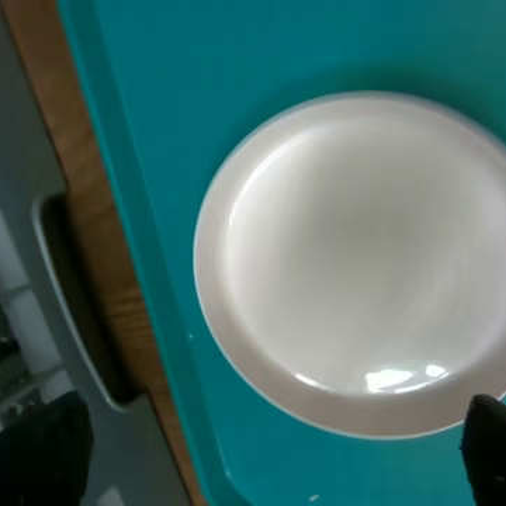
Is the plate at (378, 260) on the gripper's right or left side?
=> Right.
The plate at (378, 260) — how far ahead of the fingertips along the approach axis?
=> Roughly 15.3 cm.
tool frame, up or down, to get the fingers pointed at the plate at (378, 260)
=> Down.
